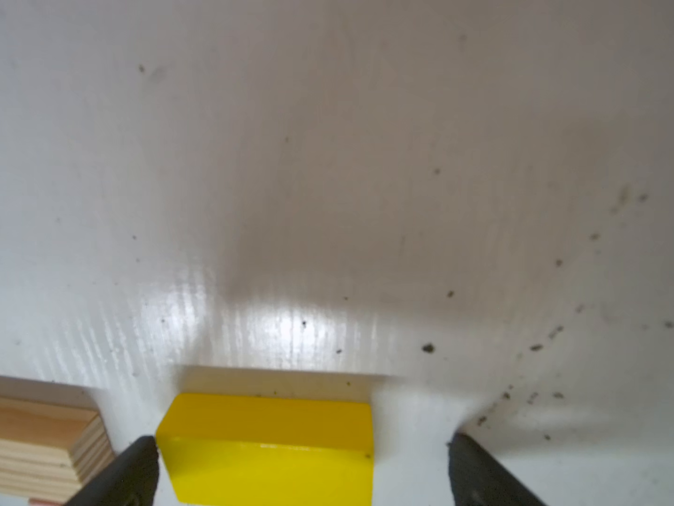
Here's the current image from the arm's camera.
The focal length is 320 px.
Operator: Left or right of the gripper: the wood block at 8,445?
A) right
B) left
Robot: B
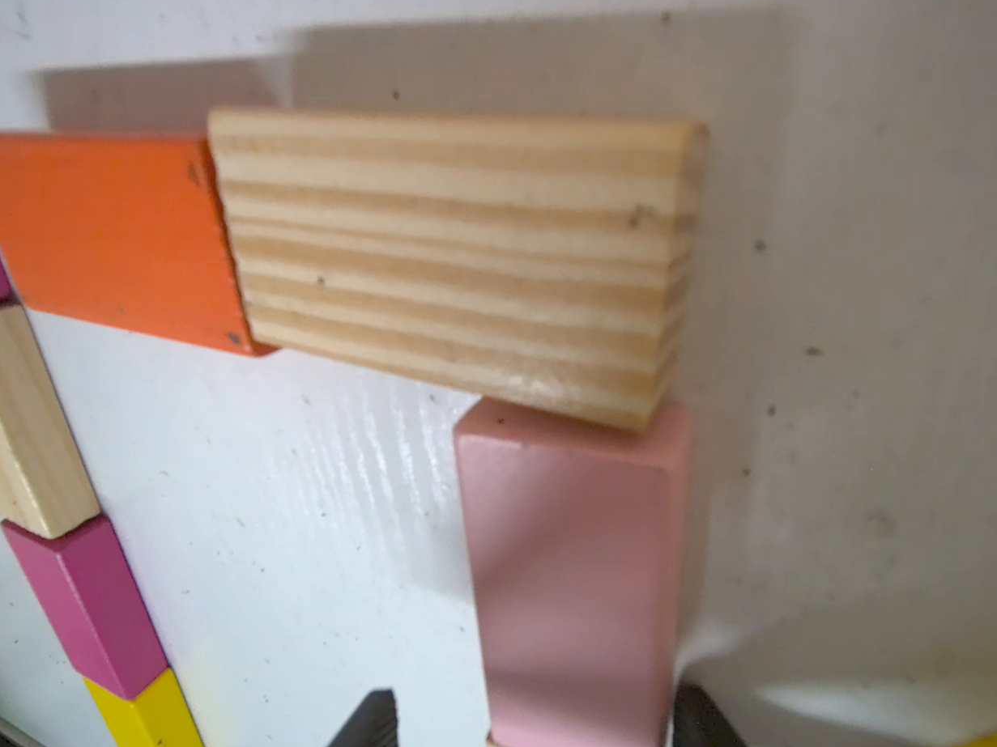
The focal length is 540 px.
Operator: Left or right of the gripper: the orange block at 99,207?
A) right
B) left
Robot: B
